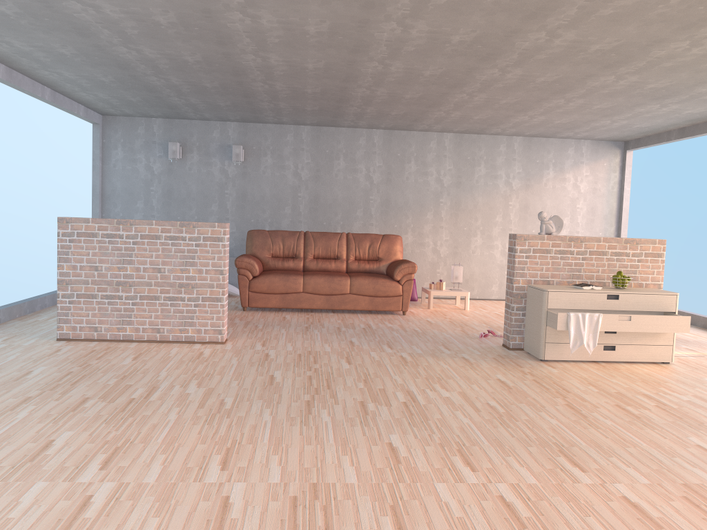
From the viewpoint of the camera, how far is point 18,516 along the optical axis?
7.29 ft

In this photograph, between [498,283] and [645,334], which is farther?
[498,283]

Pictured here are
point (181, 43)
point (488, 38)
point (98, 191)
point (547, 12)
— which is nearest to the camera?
point (547, 12)

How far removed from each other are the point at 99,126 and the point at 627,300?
7.13 meters

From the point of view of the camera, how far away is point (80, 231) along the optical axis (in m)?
5.19

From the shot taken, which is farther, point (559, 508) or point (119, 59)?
point (119, 59)

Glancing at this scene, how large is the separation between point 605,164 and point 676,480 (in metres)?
7.35

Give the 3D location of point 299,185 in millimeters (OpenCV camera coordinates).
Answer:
(-780, -1152, 8923)

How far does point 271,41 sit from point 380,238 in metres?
3.81

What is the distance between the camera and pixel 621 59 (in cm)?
484

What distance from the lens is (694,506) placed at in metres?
2.51

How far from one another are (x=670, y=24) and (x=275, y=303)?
489 centimetres

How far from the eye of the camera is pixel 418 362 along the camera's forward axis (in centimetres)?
493

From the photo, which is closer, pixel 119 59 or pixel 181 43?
pixel 181 43

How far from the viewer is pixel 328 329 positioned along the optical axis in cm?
627

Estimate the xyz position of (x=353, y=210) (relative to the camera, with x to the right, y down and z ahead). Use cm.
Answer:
(-1, -81, 901)

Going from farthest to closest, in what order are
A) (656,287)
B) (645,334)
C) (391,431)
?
(656,287) > (645,334) > (391,431)

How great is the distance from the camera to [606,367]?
5.01 m

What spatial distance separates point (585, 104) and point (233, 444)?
214 inches

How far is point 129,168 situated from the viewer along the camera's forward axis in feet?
28.6

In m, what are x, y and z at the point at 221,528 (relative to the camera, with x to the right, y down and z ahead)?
(-0.47, 0.94, 2.19)

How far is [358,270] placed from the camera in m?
7.92

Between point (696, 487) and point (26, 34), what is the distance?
5.33 metres
